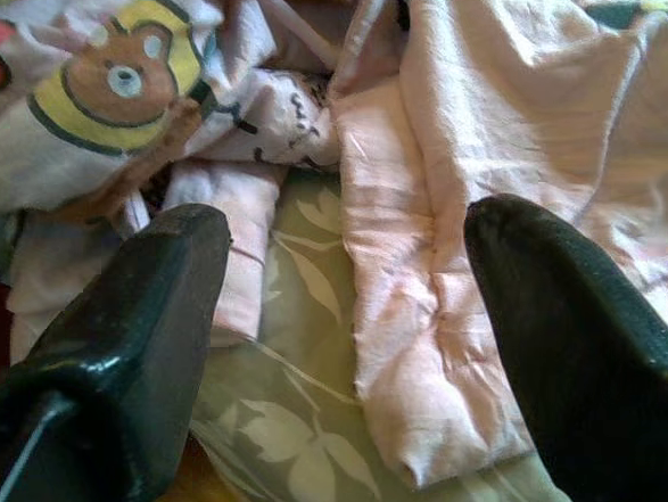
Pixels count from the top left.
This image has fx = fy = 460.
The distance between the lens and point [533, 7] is 26 cm.
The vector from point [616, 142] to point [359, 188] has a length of 15 cm.
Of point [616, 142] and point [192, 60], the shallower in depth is point [192, 60].
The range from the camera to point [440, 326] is 22 cm.
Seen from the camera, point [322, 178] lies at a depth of 28 cm.
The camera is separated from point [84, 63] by 19 cm.
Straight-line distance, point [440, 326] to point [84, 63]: 20 cm.
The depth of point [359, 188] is 24 cm.
